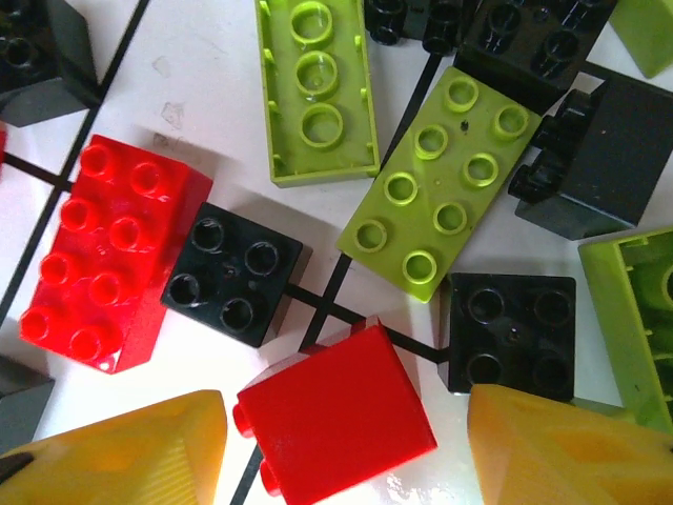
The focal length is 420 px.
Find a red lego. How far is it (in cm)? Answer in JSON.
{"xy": [337, 422], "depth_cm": 9.8}
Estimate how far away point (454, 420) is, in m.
0.124
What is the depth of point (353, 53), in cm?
12.3
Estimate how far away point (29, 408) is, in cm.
12.7
